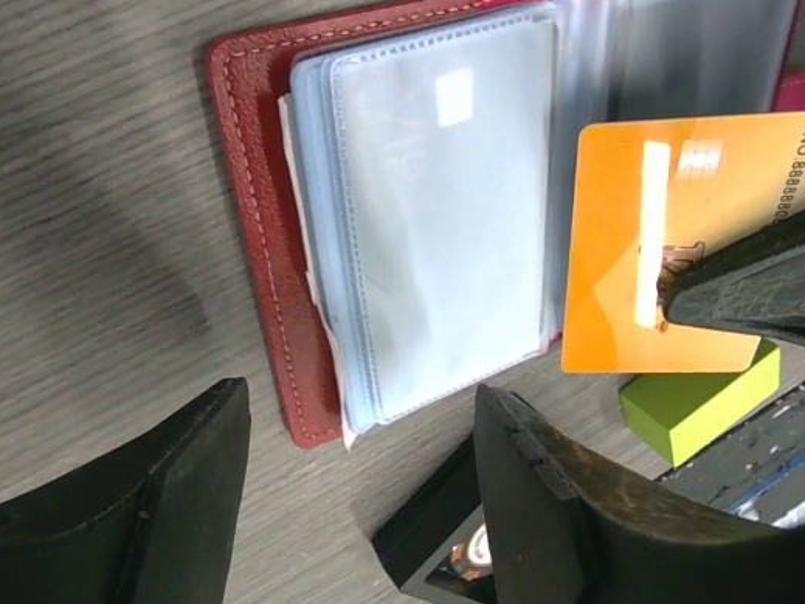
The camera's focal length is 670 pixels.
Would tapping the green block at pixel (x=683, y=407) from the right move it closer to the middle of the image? Yes.
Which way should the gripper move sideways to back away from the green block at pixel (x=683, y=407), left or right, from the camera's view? Left.
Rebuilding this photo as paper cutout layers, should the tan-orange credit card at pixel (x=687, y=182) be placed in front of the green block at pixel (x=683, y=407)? Yes.
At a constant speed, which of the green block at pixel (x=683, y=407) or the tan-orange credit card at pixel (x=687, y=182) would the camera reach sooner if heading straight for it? The tan-orange credit card.
